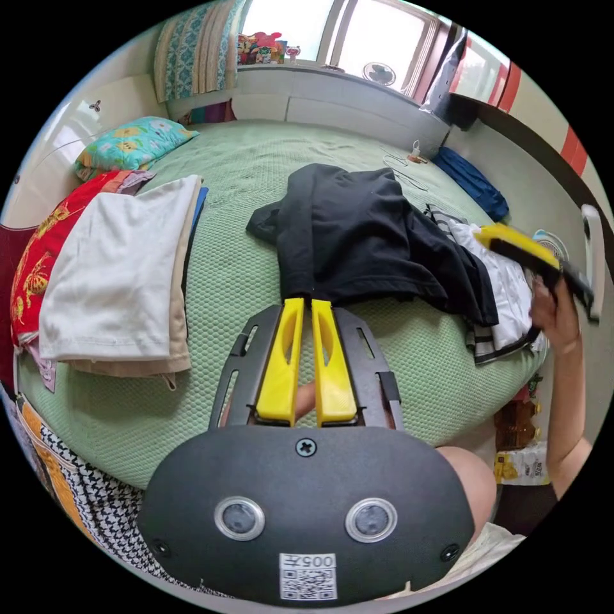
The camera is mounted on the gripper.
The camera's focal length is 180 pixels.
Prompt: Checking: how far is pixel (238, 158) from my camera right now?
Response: The camera is 0.454 m from pixel (238, 158).

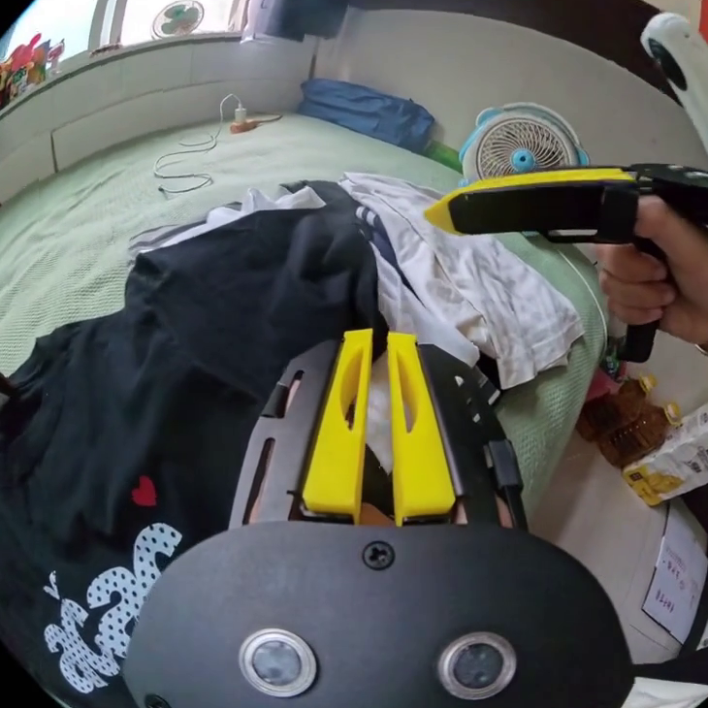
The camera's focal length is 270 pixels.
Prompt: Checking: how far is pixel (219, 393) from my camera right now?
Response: The camera is 0.198 m from pixel (219, 393).

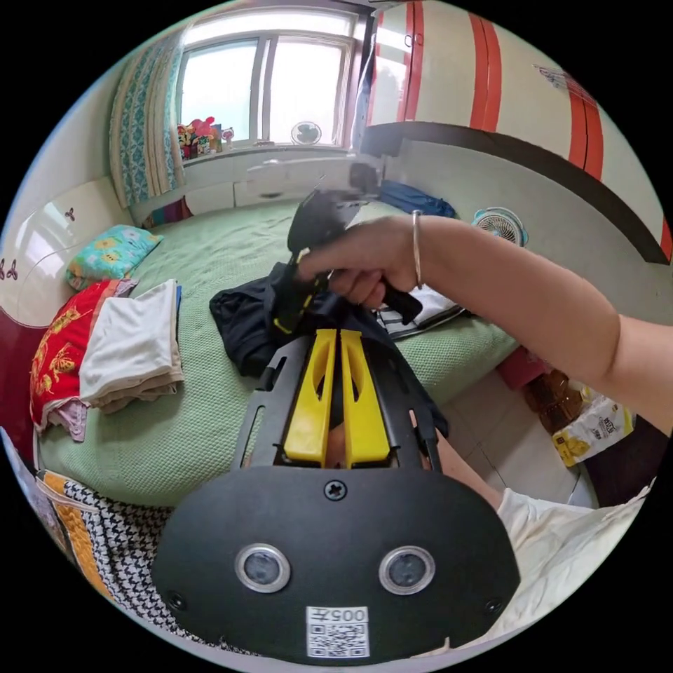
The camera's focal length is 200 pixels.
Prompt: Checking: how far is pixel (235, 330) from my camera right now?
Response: The camera is 0.445 m from pixel (235, 330).

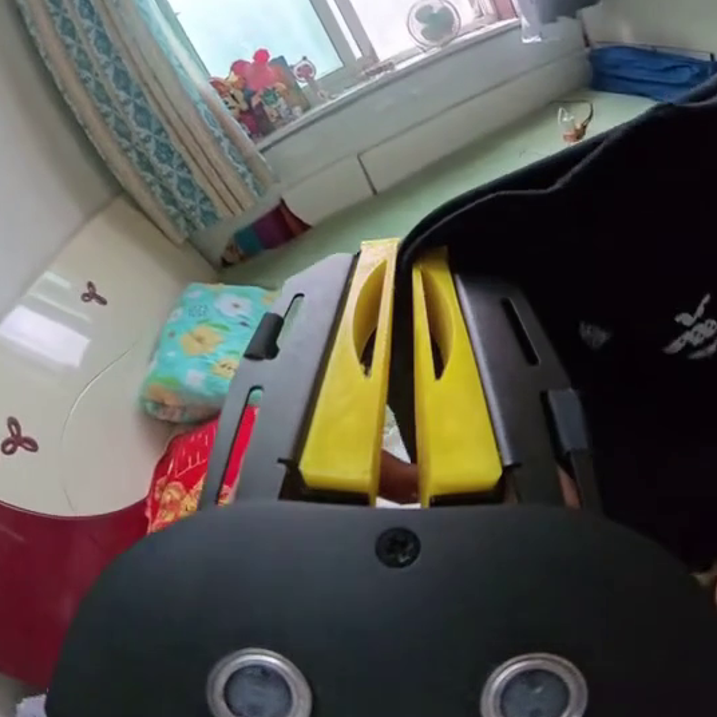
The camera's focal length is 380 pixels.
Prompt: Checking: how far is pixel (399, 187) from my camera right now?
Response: The camera is 1.689 m from pixel (399, 187).

